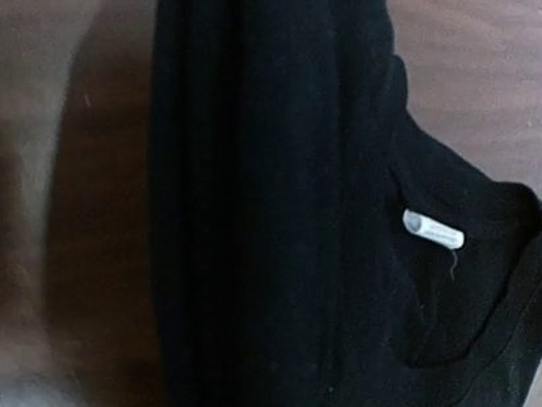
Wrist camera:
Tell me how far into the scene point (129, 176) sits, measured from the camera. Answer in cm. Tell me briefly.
Maybe 13.3 cm.

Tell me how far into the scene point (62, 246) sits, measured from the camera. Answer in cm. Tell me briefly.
Maybe 12.3 cm.

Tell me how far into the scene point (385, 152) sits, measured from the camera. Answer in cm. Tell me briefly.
Maybe 16.6 cm.

